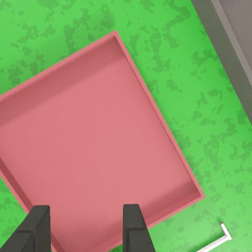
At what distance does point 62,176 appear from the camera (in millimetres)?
217

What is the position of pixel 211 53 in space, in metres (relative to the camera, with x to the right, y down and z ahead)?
(0.071, -0.060, 0.211)

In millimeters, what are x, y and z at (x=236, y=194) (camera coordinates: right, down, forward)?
(102, 63, 233)

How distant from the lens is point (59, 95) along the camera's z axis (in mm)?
206

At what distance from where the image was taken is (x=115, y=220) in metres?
0.226

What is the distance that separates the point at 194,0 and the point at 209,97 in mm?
78

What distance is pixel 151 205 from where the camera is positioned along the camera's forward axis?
0.742 feet

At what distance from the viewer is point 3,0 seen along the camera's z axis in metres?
0.196

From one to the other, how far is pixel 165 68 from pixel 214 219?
0.477 feet

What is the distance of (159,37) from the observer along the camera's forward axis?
20.7cm

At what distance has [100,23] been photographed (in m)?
0.202

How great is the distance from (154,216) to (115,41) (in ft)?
0.502

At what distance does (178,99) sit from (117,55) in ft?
0.205

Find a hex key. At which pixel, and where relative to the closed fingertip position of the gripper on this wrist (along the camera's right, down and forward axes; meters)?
(218, 240), offset (0.102, 0.063, 0.133)

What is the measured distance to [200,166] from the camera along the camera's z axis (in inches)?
8.90

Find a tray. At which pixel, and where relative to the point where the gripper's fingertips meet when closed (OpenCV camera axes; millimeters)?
(86, 147), offset (-18, -25, 112)
